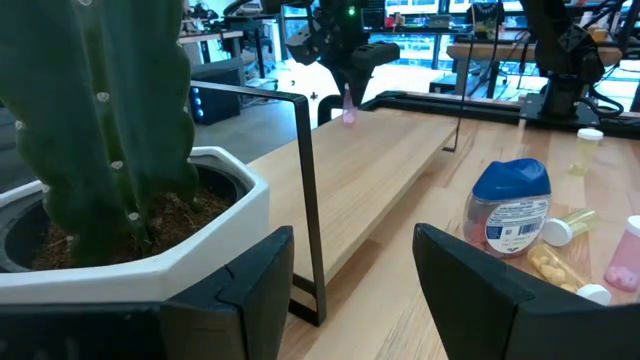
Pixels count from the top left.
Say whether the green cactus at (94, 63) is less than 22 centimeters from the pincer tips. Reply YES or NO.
YES
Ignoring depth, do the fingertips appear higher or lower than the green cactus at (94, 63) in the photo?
Lower
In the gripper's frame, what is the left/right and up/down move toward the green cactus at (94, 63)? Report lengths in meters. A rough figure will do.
Left 0.09 meters / up 0.06 meters
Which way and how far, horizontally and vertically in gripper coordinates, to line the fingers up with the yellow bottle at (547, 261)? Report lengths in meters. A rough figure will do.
Right 0.20 meters / down 0.11 meters
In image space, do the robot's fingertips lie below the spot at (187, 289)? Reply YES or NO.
NO
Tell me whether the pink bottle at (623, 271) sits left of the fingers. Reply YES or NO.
NO
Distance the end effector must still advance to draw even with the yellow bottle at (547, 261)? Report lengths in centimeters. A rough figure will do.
Roughly 16 centimeters
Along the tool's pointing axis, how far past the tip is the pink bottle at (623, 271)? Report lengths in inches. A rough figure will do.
Roughly 5 inches
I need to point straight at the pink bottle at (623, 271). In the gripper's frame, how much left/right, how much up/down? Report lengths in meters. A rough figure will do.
Right 0.25 meters / down 0.11 meters
